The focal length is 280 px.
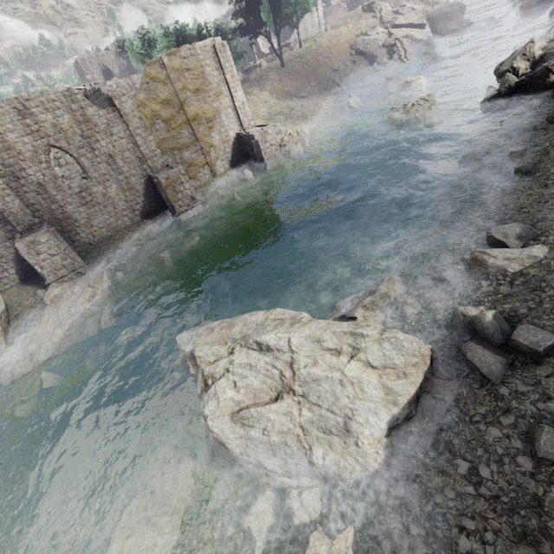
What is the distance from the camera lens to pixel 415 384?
6.90 meters

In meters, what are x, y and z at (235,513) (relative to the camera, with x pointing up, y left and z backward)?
(-6.68, 1.19, -7.82)

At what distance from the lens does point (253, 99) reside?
33938 millimetres

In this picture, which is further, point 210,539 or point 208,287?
point 208,287

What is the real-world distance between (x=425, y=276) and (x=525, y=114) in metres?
14.9

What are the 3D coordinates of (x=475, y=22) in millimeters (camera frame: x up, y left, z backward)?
(45440, -35411, -49375)

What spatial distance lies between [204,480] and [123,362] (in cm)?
788

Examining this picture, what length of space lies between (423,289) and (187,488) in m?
10.5

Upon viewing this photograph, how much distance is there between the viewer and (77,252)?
70.2ft

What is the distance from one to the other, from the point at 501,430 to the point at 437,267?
6.33m

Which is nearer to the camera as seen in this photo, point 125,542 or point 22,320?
point 125,542

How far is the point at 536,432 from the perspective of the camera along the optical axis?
559 cm

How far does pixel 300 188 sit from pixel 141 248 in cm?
1321

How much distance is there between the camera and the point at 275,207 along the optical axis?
21328 millimetres

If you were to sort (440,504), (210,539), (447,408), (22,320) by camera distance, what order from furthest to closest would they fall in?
(22,320) > (210,539) > (447,408) > (440,504)

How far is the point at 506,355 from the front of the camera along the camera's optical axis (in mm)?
7070

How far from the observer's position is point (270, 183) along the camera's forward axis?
79.0ft

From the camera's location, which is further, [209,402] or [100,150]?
[100,150]

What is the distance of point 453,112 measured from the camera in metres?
22.9

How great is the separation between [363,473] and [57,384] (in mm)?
15049

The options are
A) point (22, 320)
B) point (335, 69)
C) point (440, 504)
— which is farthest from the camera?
point (335, 69)

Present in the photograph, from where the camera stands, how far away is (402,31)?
4591cm

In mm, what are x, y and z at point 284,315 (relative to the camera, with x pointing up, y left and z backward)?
(-1225, -234, -8812)
